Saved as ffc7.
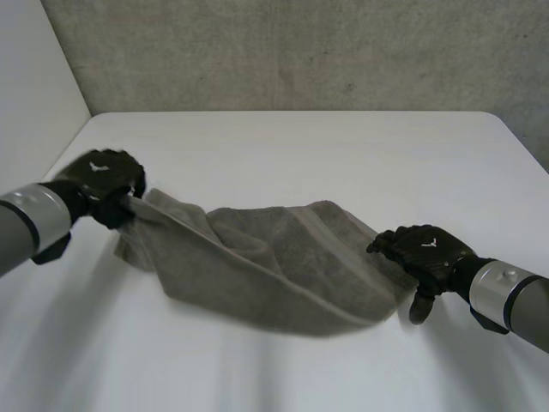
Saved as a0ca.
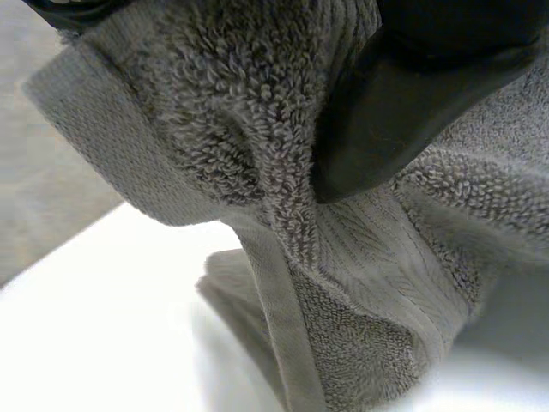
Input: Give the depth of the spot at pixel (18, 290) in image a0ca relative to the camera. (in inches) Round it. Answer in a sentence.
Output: The distance from the camera to the spot at pixel (18, 290) in image a0ca is 21 inches.
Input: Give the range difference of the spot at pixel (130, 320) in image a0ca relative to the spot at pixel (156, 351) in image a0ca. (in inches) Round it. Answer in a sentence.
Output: The distance from the camera to the spot at pixel (130, 320) in image a0ca minus the distance to the spot at pixel (156, 351) in image a0ca comes out to 2 inches.
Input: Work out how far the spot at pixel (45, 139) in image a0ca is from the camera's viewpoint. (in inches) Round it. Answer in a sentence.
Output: The distance between the lens and the spot at pixel (45, 139) in image a0ca is 22 inches.
